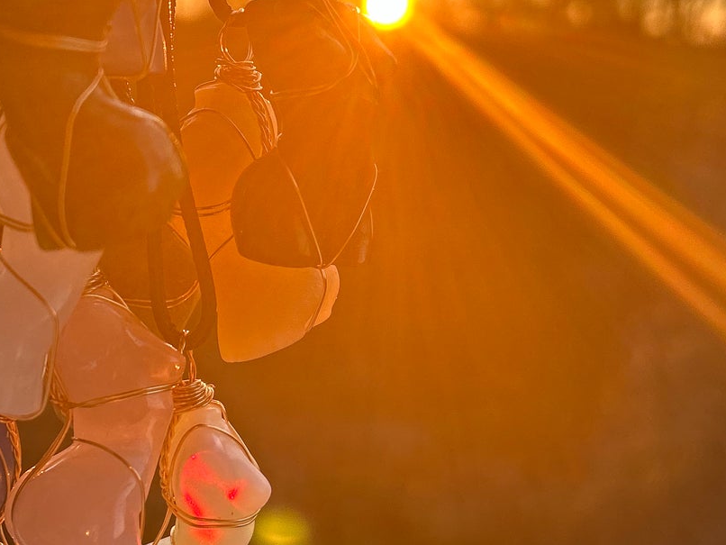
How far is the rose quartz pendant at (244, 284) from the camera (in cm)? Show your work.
Endpoints: (221, 79), (272, 354)
Real span ≈ 4.8 cm
Span in the image = √((272 − 221)² + (354 − 79)²) = 280 px
Focal length ≈ 1350 px
Distance = focal length × real span ÷ span in the image = 1350 × 4.8 ÷ 280 = 23.1 cm
